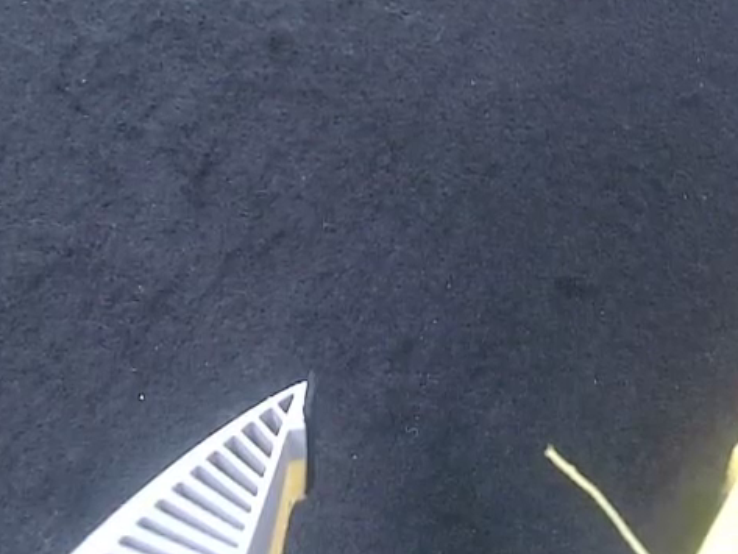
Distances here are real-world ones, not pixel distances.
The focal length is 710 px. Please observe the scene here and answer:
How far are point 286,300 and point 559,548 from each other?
10.3 centimetres

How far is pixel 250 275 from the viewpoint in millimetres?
214

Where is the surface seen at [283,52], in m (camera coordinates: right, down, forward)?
(-0.030, -0.079, 0.255)

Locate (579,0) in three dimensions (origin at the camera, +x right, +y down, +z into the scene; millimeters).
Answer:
(86, -113, 293)

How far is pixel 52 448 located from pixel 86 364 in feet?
0.078

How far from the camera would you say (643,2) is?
29.9 cm

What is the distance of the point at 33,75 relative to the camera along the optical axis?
237mm

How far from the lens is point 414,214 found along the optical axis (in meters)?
0.231

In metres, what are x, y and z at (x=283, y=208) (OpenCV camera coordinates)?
(-0.027, -0.022, 0.226)

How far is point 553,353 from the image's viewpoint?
214 millimetres

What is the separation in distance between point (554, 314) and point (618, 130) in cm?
8.3

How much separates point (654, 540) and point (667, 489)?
0.050 ft

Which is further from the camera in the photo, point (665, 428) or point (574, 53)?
point (574, 53)

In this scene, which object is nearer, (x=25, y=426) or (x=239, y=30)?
(x=25, y=426)

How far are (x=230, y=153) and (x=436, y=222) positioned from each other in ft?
0.231

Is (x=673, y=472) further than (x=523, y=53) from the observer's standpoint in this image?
No

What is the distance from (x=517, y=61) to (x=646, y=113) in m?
0.052

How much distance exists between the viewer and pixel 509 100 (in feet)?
0.854

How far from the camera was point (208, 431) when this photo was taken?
0.191 meters

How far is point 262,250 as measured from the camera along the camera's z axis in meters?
0.218

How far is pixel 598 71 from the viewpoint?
0.274 metres
